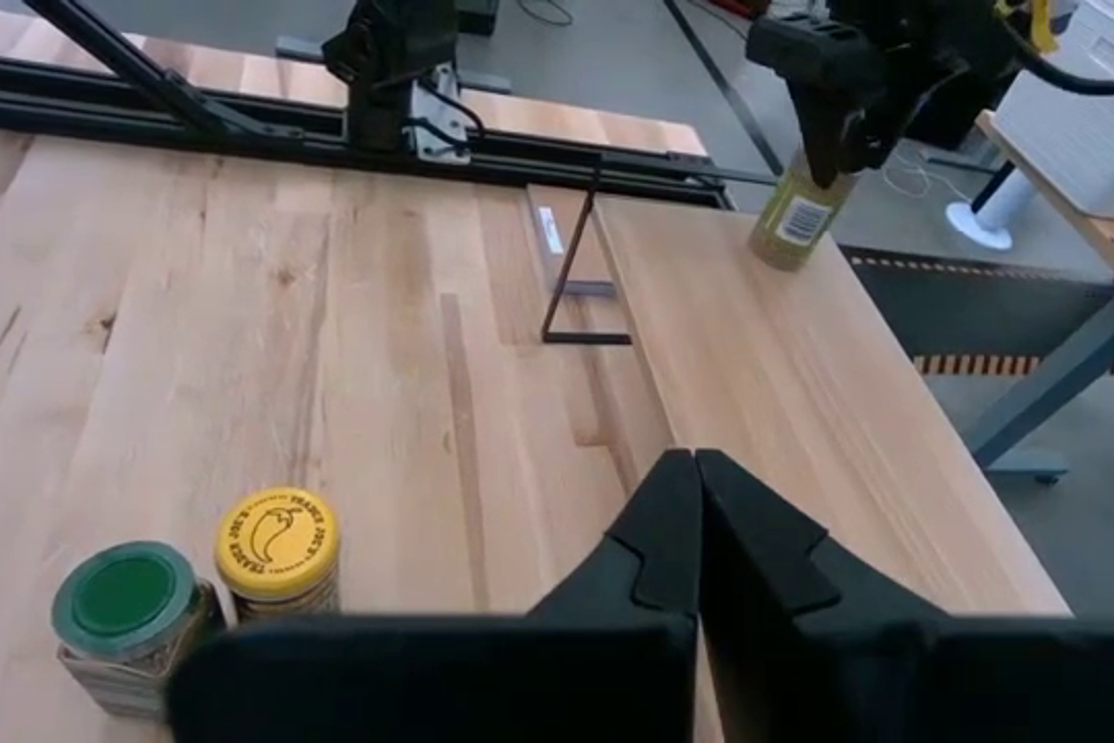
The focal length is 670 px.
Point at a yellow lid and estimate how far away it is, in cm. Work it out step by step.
Pixel: (277, 539)
Edge pixels: (276, 488), (276, 597)
Apparent span = 597 - 488 = 109 px
Real span ≈ 5.0 cm
Depth = focal length · real span / apparent span = 670 · 5.0 / 109 = 30.7 cm
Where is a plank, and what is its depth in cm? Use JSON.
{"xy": [787, 382], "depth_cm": 40.2}
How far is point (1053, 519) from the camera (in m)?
1.838
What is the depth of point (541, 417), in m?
0.520
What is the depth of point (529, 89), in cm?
251.1
